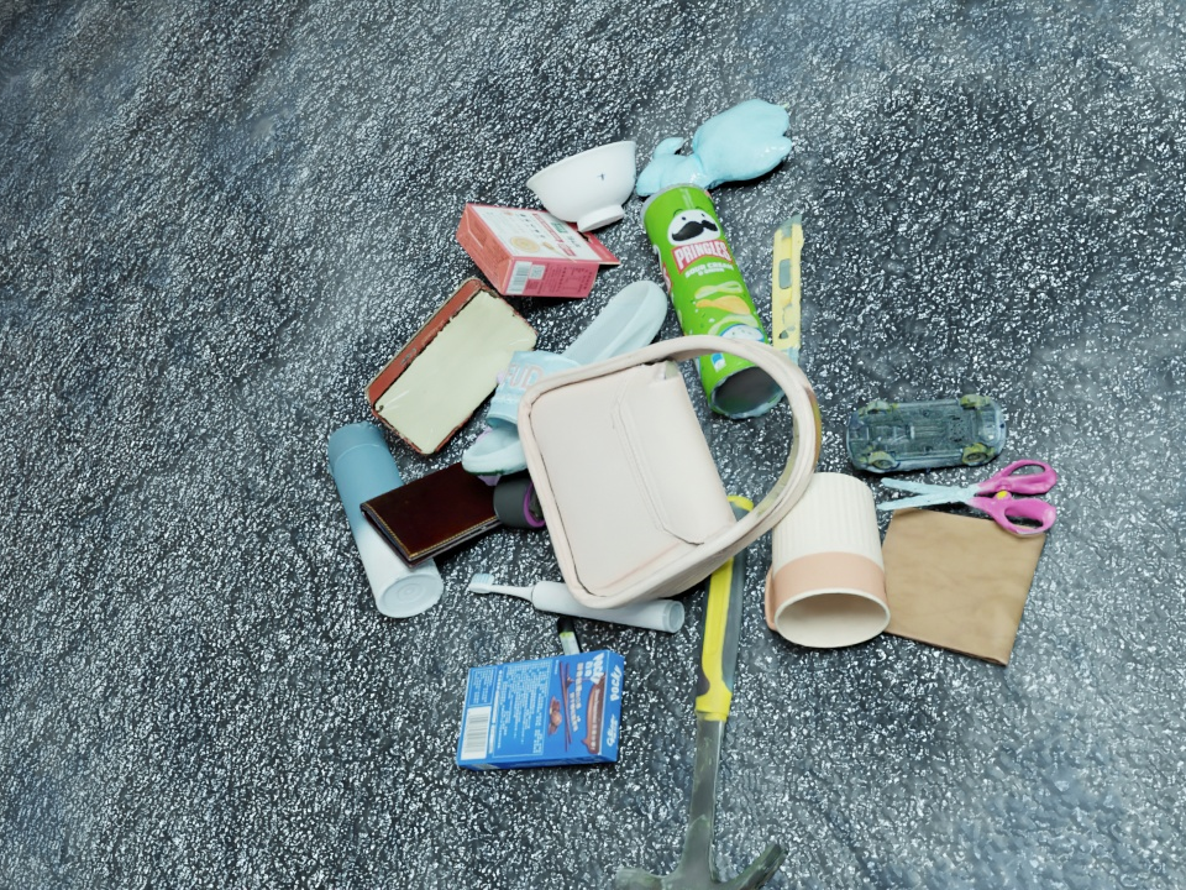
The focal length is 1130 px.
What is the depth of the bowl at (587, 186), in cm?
115.1
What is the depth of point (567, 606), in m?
0.97
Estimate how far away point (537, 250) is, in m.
1.13
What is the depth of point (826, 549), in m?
0.82
